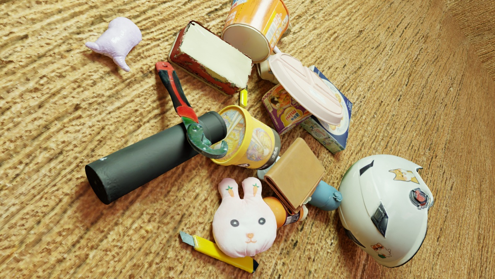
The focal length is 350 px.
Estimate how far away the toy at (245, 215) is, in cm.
67.4
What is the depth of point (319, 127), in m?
0.96
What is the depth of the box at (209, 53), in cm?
75.0
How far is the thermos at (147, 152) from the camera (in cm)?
60.9
